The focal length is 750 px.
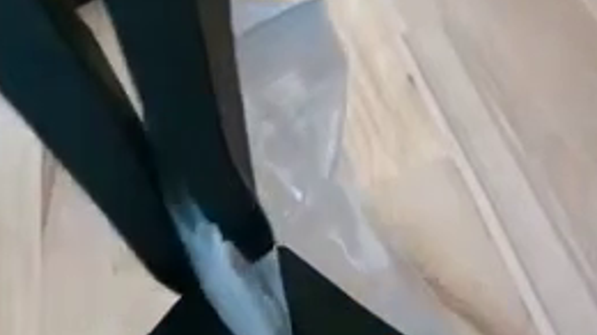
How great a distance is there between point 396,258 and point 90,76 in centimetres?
28.3

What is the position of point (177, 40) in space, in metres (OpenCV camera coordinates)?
(-0.013, -0.014, 0.081)

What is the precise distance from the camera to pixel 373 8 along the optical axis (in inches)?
17.83

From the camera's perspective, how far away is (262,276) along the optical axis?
0.089 meters

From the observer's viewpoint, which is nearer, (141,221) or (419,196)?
(141,221)

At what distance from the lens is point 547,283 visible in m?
0.324

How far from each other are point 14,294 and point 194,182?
1.205 ft

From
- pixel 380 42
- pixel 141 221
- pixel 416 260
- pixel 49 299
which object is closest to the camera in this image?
pixel 141 221

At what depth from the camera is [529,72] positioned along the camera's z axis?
39.0 cm

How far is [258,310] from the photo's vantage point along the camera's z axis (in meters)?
0.082

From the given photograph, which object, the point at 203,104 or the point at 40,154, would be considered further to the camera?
the point at 40,154

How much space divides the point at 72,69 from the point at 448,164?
0.307 metres

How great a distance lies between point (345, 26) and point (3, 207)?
24.1 cm

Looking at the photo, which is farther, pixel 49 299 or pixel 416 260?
pixel 49 299

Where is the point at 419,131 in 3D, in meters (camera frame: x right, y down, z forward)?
(0.059, -0.018, 0.389)

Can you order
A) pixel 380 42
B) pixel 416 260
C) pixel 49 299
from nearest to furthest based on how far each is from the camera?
pixel 416 260, pixel 49 299, pixel 380 42

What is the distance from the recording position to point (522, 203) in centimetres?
34.9

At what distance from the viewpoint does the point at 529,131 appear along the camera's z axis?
14.54 inches

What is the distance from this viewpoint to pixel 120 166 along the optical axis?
0.080m

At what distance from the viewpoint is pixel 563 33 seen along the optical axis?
397 millimetres

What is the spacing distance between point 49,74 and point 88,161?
0.037ft

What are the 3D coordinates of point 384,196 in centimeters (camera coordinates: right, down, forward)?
(4.0, 1.4, 37.3)
